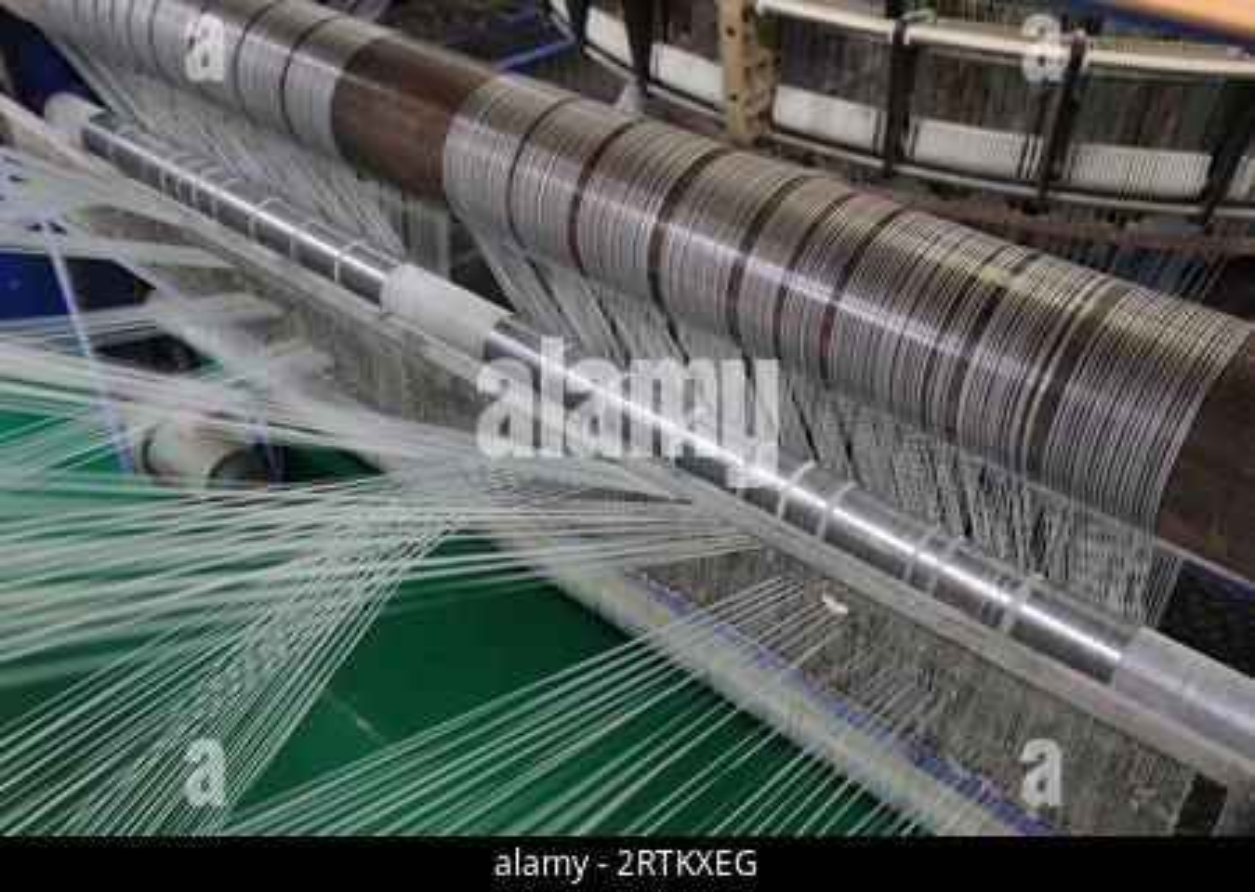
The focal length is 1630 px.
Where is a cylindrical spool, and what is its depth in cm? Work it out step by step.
Location: (193, 452)
Edge pixels: (129, 439), (266, 472)
Apparent size = √((266 − 129)² + (472 − 439)²) = 141 px
True size ≈ 17.0 cm
Distance from the camera = focal length × true size ÷ apparent size = 1630 × 17.0 ÷ 141 = 196.5 cm
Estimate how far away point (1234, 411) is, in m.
1.142
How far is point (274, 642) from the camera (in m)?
1.333
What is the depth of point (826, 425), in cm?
141.4
